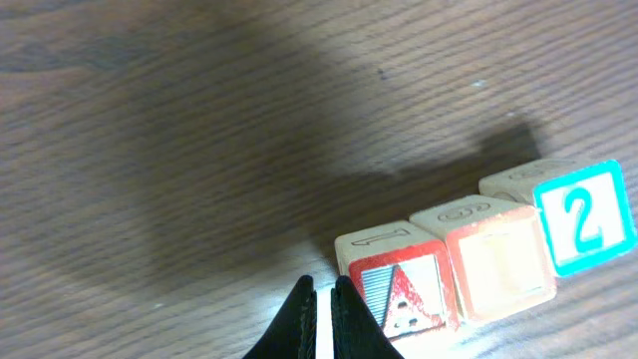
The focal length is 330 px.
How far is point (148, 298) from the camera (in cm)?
11.7
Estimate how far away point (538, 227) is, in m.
0.097
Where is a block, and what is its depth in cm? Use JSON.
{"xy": [488, 227], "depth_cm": 9.5}
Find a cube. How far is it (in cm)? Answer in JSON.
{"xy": [574, 188], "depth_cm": 9.9}
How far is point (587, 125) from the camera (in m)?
0.130
